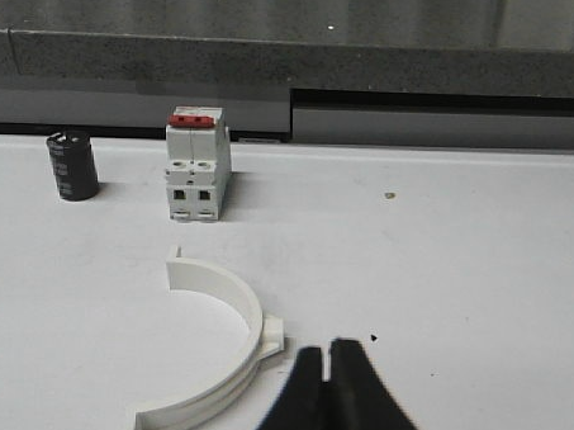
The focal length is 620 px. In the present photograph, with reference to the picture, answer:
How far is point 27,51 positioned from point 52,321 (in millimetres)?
267

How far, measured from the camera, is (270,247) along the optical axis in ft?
1.442

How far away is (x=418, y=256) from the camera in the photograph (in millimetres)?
429

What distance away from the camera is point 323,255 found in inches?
17.00

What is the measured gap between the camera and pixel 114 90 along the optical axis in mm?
557

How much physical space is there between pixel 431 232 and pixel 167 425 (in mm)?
242

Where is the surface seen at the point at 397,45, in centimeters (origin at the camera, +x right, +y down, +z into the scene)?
(9.2, -14.2, 51.9)

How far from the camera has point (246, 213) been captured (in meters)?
0.479

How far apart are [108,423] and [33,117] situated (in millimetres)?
366

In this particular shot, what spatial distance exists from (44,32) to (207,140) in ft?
0.626

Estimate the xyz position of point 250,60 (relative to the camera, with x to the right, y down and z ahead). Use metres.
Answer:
(-0.030, -0.129, 0.527)

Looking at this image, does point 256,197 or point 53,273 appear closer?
point 53,273

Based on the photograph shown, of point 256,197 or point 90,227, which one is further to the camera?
point 256,197

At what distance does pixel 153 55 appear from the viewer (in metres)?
0.530

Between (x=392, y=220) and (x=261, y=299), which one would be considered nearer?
(x=261, y=299)

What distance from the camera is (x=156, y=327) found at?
37.1 centimetres

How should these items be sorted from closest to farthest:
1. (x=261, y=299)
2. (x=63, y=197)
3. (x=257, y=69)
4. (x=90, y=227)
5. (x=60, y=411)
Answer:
(x=60, y=411) < (x=261, y=299) < (x=90, y=227) < (x=63, y=197) < (x=257, y=69)

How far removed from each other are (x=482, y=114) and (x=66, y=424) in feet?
1.356

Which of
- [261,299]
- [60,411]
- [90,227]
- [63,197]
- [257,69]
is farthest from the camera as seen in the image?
[257,69]

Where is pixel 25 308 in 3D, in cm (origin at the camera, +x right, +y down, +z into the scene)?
(-15.6, 5.6, 38.7)

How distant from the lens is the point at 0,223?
46.8 centimetres

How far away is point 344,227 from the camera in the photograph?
0.461m

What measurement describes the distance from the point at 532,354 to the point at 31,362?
0.910ft
